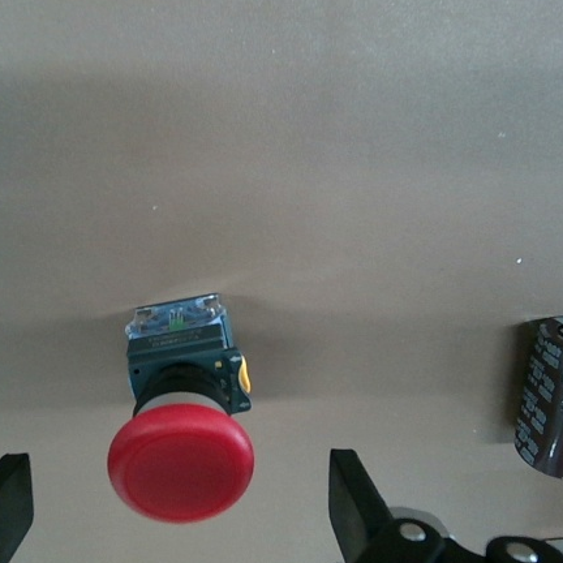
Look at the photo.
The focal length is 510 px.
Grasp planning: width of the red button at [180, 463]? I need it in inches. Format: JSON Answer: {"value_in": 1.5}
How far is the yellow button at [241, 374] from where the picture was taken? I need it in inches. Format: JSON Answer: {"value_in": 6.6}
